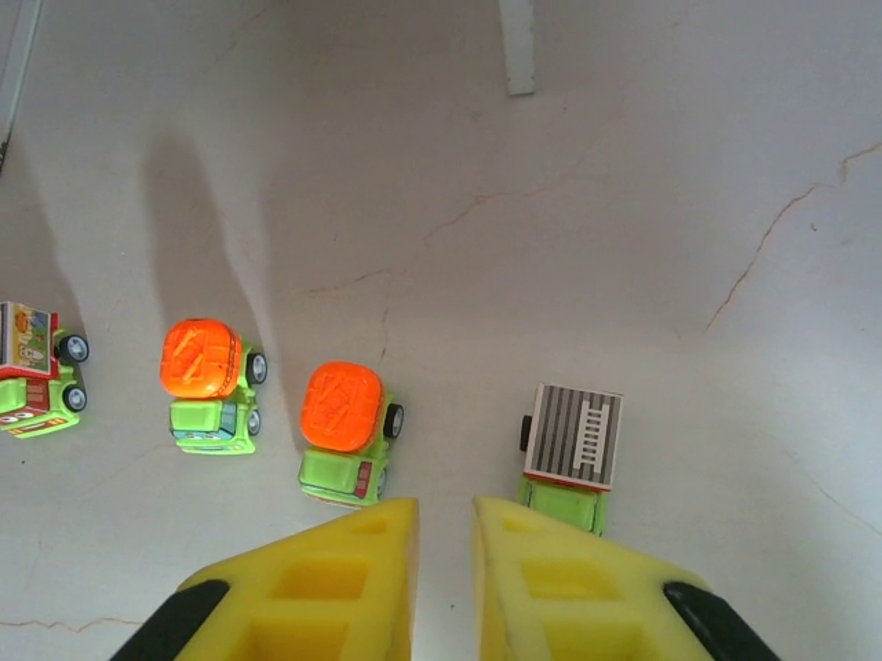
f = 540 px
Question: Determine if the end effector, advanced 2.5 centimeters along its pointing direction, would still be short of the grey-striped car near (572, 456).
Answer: Yes.

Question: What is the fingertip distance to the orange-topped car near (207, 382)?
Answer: ~13.0 centimeters.

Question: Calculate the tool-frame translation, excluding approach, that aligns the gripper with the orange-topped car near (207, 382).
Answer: 8.5 centimeters to the left / 3.1 centimeters down.

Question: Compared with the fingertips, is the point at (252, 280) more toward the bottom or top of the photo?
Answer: Top.

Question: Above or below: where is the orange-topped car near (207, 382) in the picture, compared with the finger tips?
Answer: Above.

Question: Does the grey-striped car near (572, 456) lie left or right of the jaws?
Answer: Right.

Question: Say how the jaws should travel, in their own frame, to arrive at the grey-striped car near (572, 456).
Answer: 3.8 centimeters to the right / 3.3 centimeters down / 5.8 centimeters forward.

